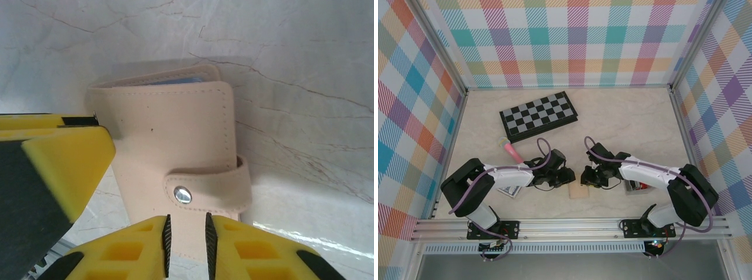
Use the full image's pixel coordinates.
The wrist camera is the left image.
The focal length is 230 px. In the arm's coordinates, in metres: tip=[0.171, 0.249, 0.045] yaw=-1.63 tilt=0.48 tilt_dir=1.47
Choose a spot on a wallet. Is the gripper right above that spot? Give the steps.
Wallet: at (169, 134)
Going straight down, the gripper lands at: (204, 201)
Error right in the picture ≈ -0.019 m
Error up in the picture ≈ 0.030 m
Picture right, in the arm's axes = (cos(yaw), sin(yaw)) = (cos(-1.63), sin(-1.63)) = (-0.059, -0.998)
Picture up, in the arm's axes = (-sin(yaw), cos(yaw)) = (0.998, -0.059)
Move = error right × picture right + error up × picture up = -0.019 × (-0.059, -0.998) + 0.030 × (0.998, -0.059) = (0.031, 0.017) m
Target = tip + move = (0.171, 0.249) + (0.031, 0.017) = (0.202, 0.266) m
Length of the move = √(0.031² + 0.017²) = 0.035 m
Lined up (within 0.02 m)? 0.035 ≥ 0.02, so no
